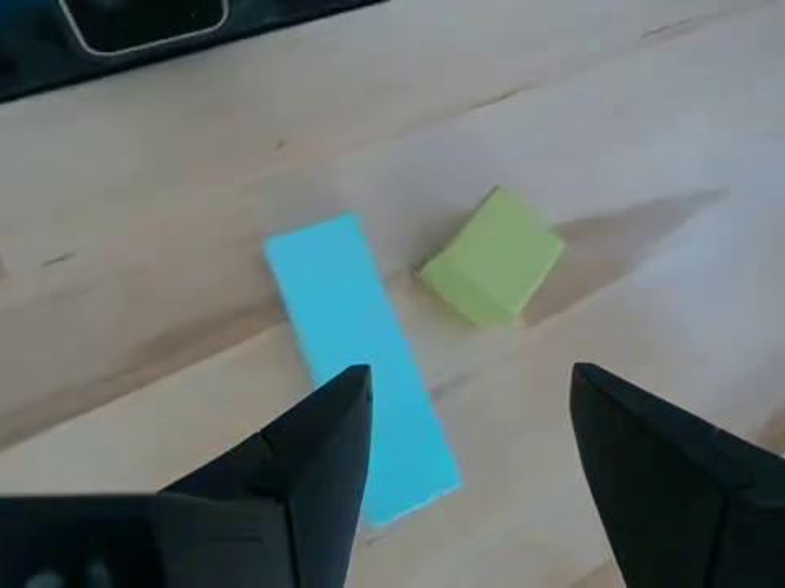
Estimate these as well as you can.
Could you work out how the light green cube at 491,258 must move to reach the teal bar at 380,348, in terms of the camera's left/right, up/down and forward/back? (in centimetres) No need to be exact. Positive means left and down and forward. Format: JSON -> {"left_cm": 3, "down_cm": 3, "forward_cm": 0}
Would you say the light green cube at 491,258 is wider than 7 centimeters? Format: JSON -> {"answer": false}
